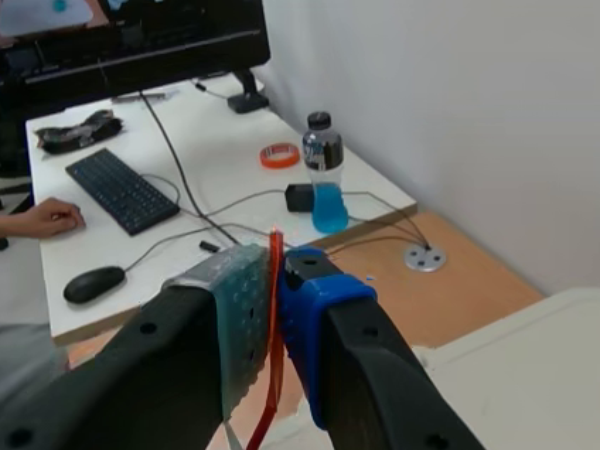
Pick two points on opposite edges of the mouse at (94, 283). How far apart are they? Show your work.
Real size ≈ 10.6 cm
Endpoints: (65, 298), (122, 269)
Size in the image = √((122 − 65)² + (298 − 269)²) = 64 px
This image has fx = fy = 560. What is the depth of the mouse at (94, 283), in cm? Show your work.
Distance from the camera = focal length × real size ÷ size in the image = 560 × 10.6 ÷ 64 = 92.8 cm
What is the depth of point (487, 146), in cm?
87.2
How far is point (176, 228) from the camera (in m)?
1.11
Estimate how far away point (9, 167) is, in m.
2.42
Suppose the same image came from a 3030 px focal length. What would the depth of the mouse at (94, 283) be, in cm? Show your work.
Distance from the camera = focal length × real size ÷ size in the image = 3030 × 10.6 ÷ 64 = 501.8 cm
